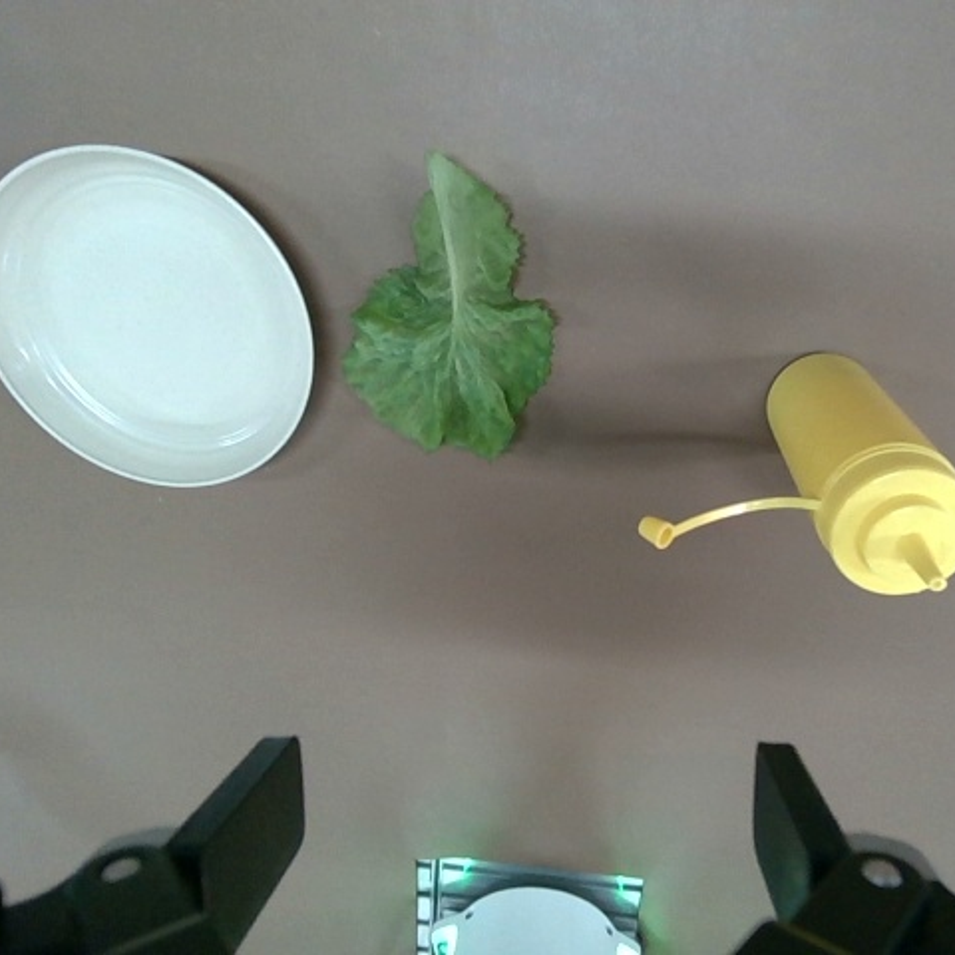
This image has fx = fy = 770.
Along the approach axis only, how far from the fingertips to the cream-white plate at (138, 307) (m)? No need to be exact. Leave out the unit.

0.31

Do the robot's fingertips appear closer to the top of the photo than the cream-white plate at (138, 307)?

no

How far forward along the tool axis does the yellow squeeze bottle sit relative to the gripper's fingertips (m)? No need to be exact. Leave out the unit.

0.15

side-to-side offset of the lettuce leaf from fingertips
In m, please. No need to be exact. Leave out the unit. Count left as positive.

0.07

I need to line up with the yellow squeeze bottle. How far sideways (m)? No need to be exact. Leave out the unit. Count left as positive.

-0.14

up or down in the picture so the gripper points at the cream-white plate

up

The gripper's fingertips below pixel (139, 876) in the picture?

no

